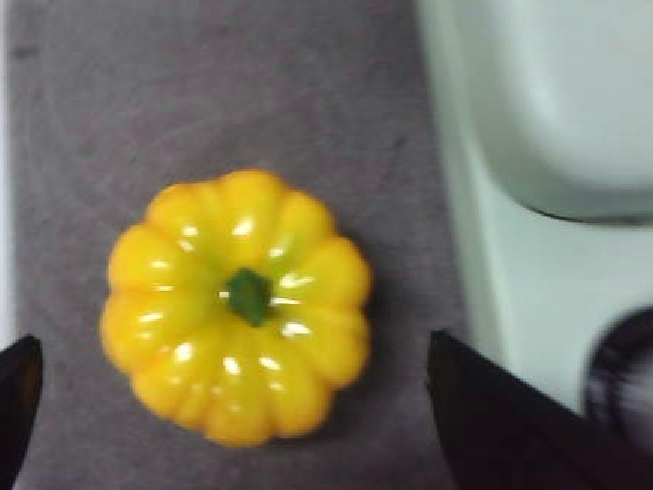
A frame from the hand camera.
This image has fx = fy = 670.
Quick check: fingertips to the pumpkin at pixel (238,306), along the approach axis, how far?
5.2 cm from the fingertips.
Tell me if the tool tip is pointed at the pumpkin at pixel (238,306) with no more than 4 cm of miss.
yes
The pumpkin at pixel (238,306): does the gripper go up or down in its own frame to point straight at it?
You'd move down.
